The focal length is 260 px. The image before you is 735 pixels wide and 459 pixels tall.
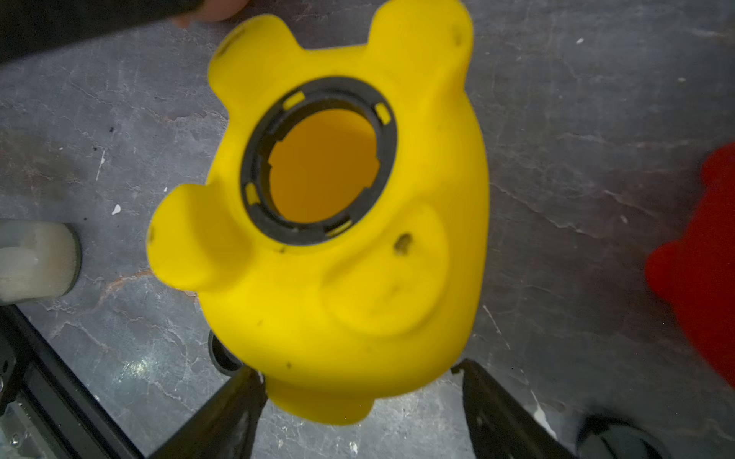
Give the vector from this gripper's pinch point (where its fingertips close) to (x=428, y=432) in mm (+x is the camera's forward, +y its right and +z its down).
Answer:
(47, 38, 55)

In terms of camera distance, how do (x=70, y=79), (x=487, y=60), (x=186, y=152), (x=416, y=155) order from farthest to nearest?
(x=70, y=79)
(x=186, y=152)
(x=487, y=60)
(x=416, y=155)

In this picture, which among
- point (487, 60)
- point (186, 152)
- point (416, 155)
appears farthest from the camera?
point (186, 152)

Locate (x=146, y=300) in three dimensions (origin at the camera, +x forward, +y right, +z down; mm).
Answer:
(204, -169, 53)

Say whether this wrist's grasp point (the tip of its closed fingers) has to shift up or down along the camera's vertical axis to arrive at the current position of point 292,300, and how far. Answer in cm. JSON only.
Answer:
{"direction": "up", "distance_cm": 3.5}

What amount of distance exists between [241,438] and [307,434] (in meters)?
0.099

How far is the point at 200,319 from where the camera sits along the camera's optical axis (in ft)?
0.620

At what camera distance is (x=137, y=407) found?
201mm

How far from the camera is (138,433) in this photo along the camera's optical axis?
0.199 meters

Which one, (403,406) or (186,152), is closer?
(403,406)

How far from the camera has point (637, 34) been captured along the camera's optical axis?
126 millimetres

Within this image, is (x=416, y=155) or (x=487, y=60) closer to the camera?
(x=416, y=155)

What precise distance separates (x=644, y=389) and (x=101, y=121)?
41.3 cm

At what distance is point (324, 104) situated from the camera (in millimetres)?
75

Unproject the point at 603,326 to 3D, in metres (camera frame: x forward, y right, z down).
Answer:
(0.124, 0.117, 0.044)

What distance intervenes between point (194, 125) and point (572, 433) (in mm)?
296

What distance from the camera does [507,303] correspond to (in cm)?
13.5

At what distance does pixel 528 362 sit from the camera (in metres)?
0.131

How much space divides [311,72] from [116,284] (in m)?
0.250

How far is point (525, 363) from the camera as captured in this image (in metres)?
0.131

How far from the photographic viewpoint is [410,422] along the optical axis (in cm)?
14.5

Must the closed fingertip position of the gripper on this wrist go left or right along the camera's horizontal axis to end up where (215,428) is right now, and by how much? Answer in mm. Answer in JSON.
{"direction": "left", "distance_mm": 38}

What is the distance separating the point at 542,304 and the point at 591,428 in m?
0.054

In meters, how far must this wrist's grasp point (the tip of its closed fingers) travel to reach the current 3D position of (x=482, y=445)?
0.043

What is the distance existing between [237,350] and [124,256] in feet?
0.717

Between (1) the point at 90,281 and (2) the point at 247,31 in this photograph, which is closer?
(2) the point at 247,31

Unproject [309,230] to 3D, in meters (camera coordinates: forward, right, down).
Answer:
(0.064, -0.012, 0.000)
